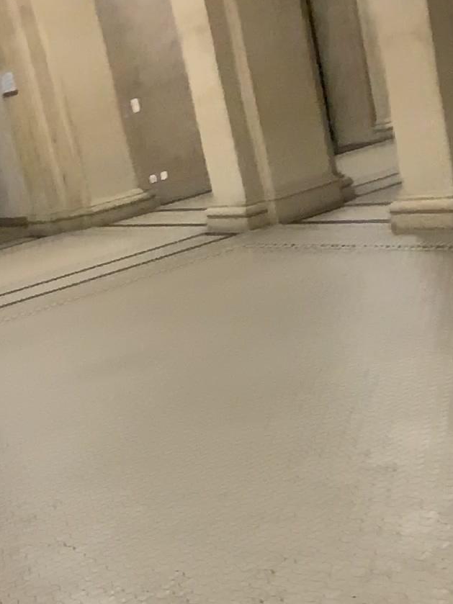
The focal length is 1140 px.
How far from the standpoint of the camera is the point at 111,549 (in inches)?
139

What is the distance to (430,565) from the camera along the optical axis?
293cm

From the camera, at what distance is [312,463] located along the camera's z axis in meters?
3.87

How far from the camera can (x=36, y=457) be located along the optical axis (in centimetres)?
462

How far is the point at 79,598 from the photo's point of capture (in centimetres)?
322

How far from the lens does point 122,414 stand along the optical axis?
4.94 m
